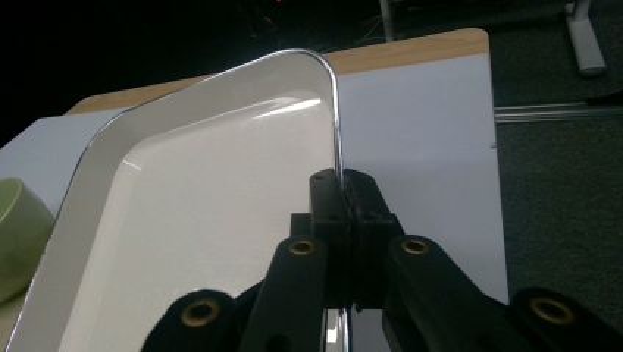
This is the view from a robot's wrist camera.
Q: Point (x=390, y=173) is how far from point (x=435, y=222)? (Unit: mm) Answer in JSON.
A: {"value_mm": 53}
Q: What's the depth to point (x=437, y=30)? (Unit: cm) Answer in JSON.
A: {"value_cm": 162.9}
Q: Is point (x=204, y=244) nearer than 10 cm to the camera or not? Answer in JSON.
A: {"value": false}
